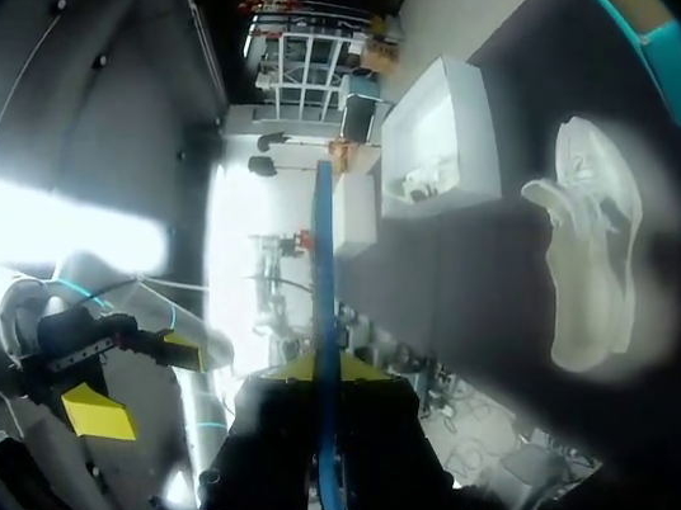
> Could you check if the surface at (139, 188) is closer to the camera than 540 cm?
Yes.
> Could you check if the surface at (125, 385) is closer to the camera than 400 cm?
Yes.
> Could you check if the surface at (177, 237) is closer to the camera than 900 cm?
Yes.
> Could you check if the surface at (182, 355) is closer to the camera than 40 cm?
Yes.
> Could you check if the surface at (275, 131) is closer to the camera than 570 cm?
Yes.
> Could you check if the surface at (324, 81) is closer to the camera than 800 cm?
Yes.
